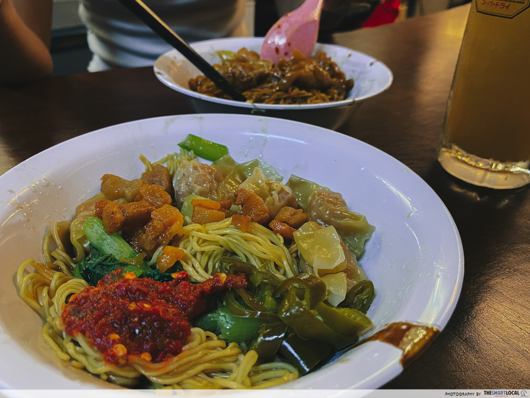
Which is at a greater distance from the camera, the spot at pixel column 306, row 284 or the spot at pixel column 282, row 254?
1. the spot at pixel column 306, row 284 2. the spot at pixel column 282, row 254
2.
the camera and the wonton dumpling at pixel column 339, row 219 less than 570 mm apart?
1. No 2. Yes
2.
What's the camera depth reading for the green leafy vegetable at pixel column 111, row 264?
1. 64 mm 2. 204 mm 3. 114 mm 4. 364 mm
2.
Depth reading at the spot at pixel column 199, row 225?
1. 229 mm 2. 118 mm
1.
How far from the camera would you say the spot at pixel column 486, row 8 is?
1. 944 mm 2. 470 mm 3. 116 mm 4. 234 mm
4.
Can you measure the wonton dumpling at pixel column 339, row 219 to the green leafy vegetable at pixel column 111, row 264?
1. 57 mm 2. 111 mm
2.
